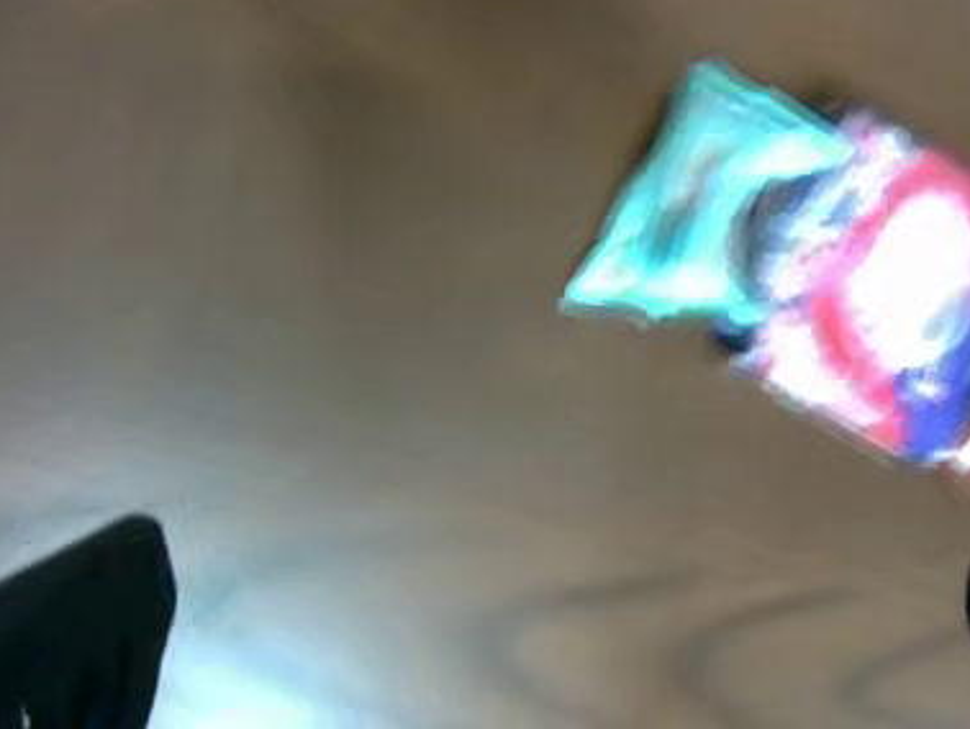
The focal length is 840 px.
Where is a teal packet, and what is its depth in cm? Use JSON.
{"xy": [745, 147], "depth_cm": 35.1}
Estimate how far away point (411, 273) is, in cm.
35.2
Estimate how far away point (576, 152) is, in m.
0.380
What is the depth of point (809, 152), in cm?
35.7
